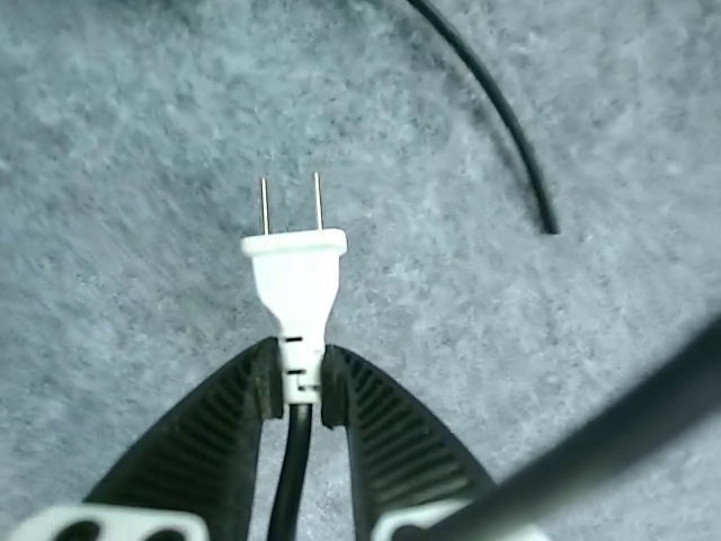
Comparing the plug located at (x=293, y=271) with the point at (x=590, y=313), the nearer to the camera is the plug located at (x=293, y=271).
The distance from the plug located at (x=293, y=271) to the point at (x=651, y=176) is 13.5 centimetres.
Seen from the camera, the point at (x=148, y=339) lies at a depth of 16.3 centimetres.
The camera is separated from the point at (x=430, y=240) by 17.0 centimetres.
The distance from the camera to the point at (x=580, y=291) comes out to 18.3 centimetres.
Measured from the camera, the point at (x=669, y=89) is 17.3 centimetres away.
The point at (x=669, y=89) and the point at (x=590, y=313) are 8.1 centimetres apart.
